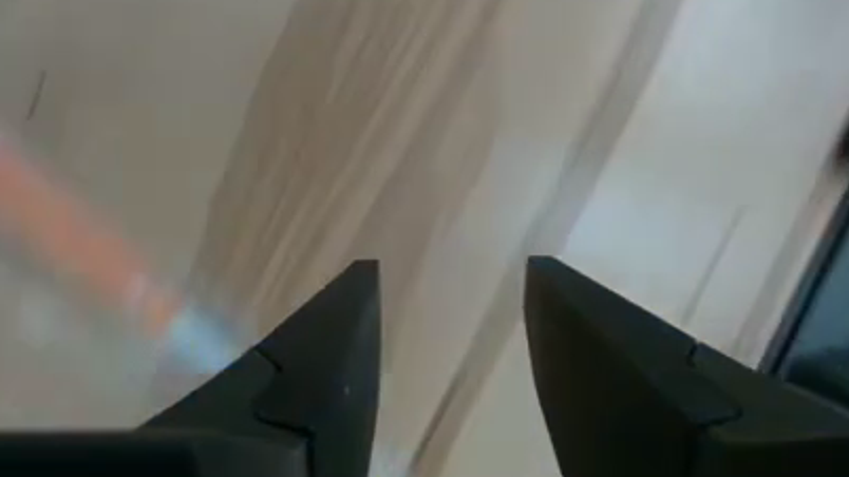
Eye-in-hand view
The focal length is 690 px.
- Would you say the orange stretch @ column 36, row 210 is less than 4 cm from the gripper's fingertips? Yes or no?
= No.
